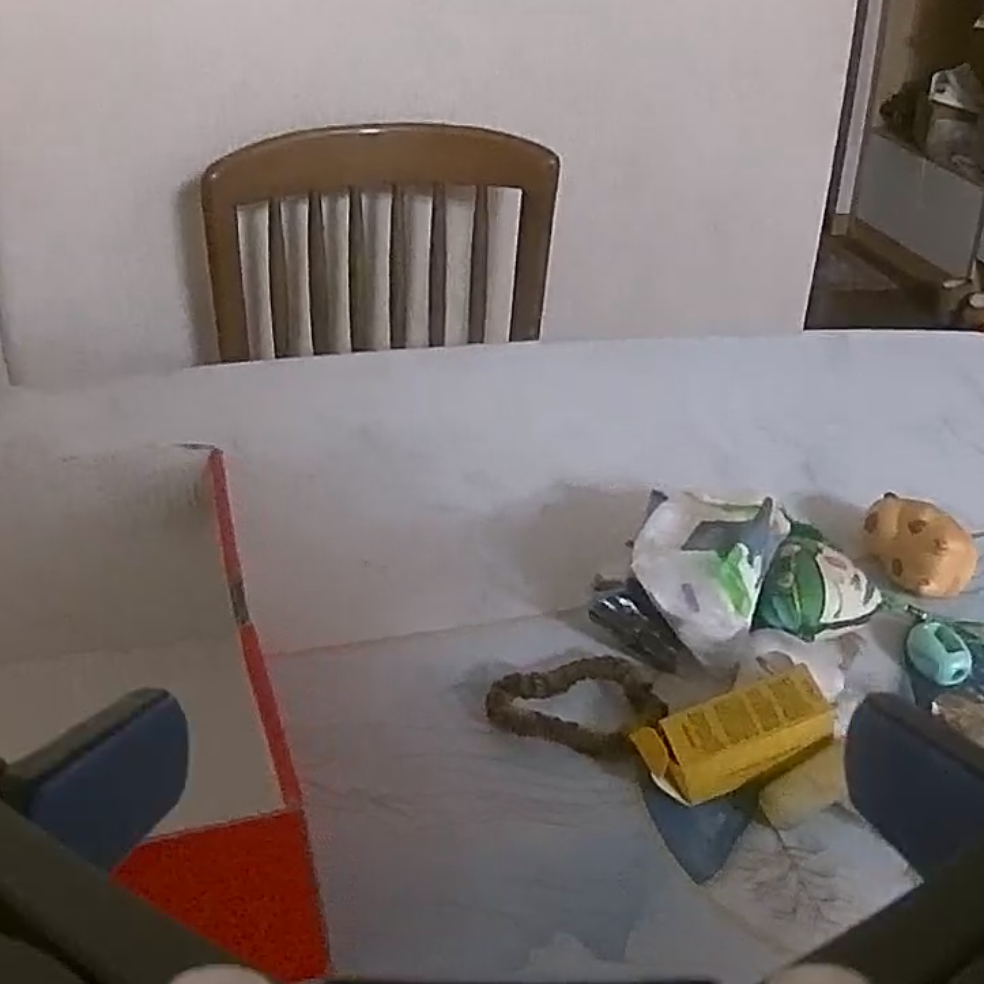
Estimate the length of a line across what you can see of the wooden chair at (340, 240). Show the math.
True size ≈ 44.0 cm
Edge pixels: (203, 251), (553, 225)
Size in the image = √((553 - 203)² + (251 - 225)²) = 351 px
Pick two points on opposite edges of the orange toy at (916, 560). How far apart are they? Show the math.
True size ≈ 5.3 cm
Edge pixels: (910, 594), (928, 500)
Size in the image = √((928 - 910)² + (594 - 500)²) = 96 px
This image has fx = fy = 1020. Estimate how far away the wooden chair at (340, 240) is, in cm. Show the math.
Depth = focal length × true size / size in the image = 1020 × 44.0 / 351 = 127.9 cm
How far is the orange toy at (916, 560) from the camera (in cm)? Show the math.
Depth = focal length × true size / size in the image = 1020 × 5.3 / 96 = 56.3 cm
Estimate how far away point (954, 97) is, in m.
2.776
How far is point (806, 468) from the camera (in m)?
0.653
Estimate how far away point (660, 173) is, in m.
1.462
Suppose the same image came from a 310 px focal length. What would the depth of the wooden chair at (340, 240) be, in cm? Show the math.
Depth = focal length × true size / size in the image = 310 × 44.0 / 351 = 38.9 cm
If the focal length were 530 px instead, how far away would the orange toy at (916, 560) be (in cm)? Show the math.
Depth = focal length × true size / size in the image = 530 × 5.3 / 96 = 29.3 cm
